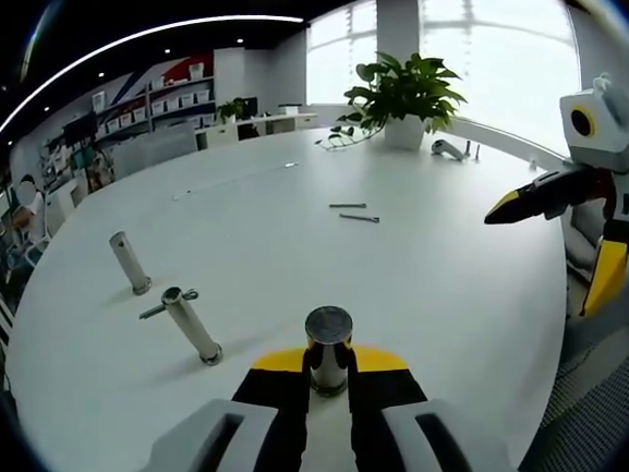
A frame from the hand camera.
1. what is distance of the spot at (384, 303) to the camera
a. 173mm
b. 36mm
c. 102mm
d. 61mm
a.
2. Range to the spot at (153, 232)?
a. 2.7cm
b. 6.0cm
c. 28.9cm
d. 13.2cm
c.
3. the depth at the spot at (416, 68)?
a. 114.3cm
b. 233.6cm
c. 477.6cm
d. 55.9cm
d.
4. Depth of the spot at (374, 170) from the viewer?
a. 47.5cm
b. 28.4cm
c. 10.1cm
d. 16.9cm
a.
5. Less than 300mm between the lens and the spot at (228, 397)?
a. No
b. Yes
b.
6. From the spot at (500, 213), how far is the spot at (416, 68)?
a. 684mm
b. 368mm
a.
